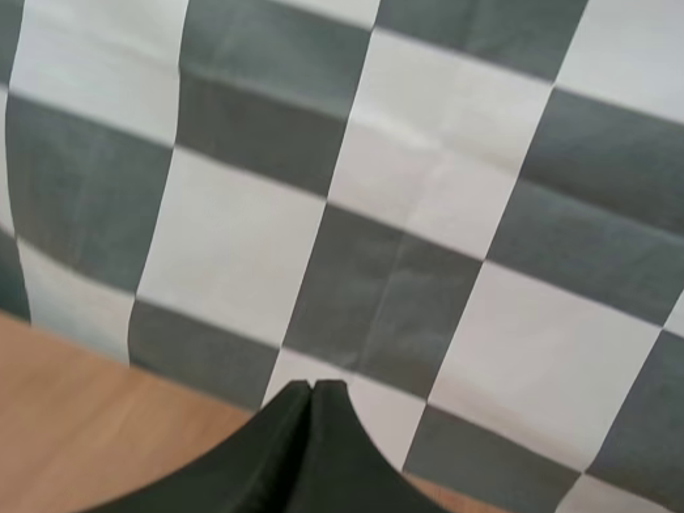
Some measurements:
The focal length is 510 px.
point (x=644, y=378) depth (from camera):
41cm
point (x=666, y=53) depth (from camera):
35cm
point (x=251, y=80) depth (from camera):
45cm
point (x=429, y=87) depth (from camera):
41cm
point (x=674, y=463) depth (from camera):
42cm
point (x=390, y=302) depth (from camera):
48cm
